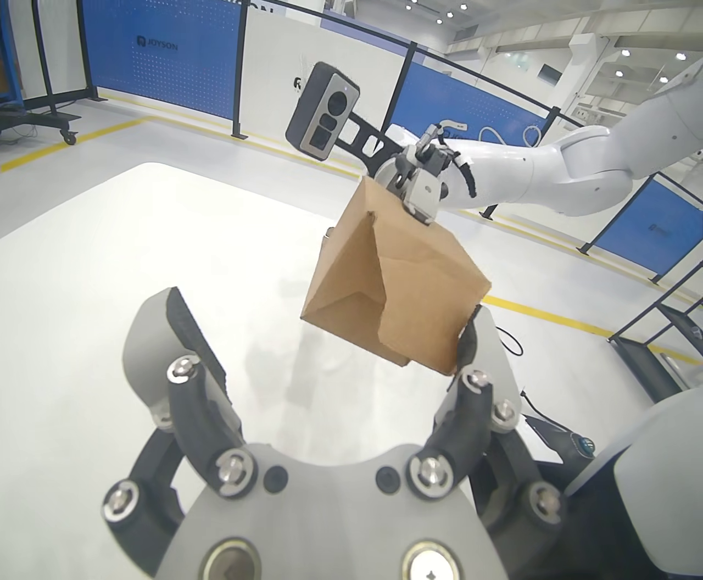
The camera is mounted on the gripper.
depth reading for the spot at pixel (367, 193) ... 15.0 cm
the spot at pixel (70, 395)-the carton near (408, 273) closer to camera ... The carton near (408, 273)
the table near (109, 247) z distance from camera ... 33.3 cm
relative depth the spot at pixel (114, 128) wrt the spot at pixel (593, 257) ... -98.3 cm
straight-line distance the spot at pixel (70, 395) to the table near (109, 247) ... 20.8 cm
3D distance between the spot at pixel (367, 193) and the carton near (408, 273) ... 5.9 cm
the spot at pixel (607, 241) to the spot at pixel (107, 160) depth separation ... 131.7 cm
